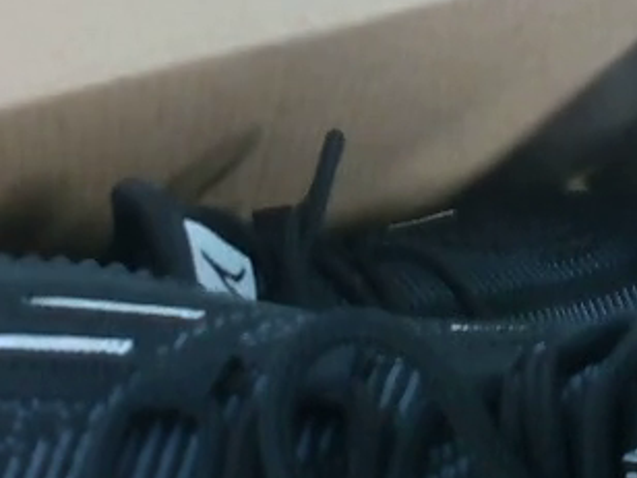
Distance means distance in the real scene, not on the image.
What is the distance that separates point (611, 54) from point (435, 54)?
0.057 meters

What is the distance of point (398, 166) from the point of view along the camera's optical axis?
0.329 metres

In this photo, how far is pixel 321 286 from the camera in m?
0.282

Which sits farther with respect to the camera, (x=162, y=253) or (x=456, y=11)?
(x=456, y=11)

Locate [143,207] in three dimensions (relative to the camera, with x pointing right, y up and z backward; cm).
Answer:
(-3.5, 0.6, -25.2)

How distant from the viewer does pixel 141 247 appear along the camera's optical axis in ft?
0.839

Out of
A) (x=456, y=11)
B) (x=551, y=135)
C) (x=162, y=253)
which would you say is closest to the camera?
(x=162, y=253)

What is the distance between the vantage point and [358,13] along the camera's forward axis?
281 mm

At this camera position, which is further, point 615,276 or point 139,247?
point 615,276

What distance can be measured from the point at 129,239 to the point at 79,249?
3.7cm

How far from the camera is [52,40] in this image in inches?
11.05

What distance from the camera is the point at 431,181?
0.343 m

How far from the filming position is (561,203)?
14.22 inches

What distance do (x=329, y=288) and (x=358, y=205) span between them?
5.3 cm

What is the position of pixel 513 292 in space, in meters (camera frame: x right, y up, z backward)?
(0.050, -0.014, -0.320)

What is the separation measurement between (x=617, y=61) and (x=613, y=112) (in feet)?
0.080

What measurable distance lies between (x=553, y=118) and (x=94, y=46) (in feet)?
0.436

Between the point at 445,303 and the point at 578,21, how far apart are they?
0.077 metres

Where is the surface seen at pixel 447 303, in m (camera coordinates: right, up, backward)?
(0.031, -0.016, -0.305)

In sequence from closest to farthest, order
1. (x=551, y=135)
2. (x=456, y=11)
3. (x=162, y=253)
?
(x=162, y=253), (x=456, y=11), (x=551, y=135)

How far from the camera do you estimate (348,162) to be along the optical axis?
318 mm

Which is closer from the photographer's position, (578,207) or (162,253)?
(162,253)

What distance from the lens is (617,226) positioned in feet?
1.166
